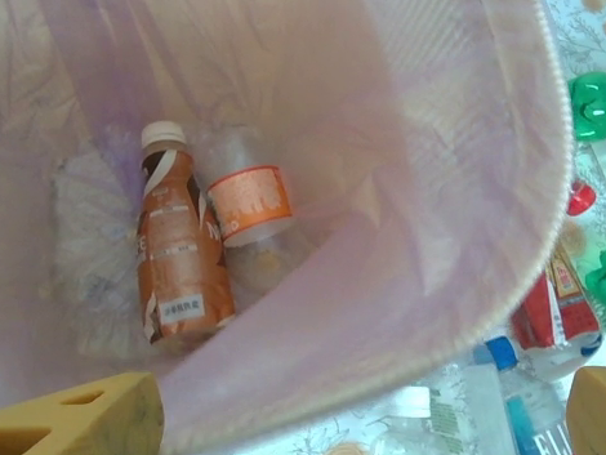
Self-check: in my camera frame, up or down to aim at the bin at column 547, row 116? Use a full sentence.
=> For pointing at the bin at column 547, row 116, the required shift in the wrist image is up.
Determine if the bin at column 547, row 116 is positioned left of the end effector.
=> No
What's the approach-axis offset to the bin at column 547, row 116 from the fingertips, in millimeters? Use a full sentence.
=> In the pointing direction, the distance still to close between the jaws and the bin at column 547, row 116 is 75 millimetres.
